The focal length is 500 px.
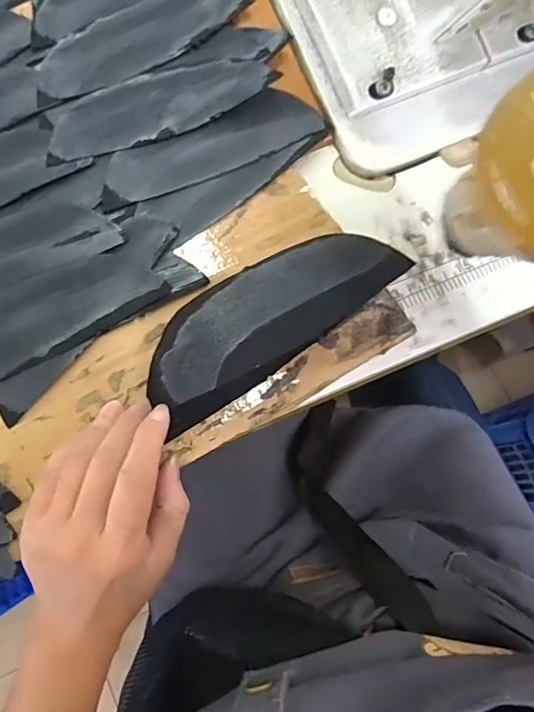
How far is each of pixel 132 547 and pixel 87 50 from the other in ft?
1.021

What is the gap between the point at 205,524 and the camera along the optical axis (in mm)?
432

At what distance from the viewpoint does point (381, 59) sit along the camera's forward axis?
1.163 ft

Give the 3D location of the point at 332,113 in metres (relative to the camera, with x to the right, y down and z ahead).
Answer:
(0.038, -0.155, 0.352)

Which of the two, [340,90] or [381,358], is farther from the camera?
[340,90]

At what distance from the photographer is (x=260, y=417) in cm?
29.3

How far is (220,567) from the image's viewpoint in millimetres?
413

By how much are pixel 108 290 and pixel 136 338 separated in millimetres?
33

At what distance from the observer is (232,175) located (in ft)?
1.074

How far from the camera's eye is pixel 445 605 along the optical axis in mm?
362

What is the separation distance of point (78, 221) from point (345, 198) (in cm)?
17.2

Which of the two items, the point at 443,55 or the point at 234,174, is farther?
the point at 443,55

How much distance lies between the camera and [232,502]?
444 millimetres

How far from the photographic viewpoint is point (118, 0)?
0.339 meters

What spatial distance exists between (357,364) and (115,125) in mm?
211

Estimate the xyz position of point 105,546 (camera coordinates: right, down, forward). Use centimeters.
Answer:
(-7.6, 9.0, 21.9)

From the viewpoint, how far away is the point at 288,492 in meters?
0.468

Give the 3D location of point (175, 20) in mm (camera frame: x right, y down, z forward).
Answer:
(-64, -219, 342)

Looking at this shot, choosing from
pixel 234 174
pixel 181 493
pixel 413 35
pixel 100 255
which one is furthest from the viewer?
pixel 413 35

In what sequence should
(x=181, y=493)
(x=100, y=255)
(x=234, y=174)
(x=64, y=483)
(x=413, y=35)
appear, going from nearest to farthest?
(x=64, y=483)
(x=181, y=493)
(x=100, y=255)
(x=234, y=174)
(x=413, y=35)

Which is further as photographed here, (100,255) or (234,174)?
(234,174)

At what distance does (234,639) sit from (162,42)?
413 mm

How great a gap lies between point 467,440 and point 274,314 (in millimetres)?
378
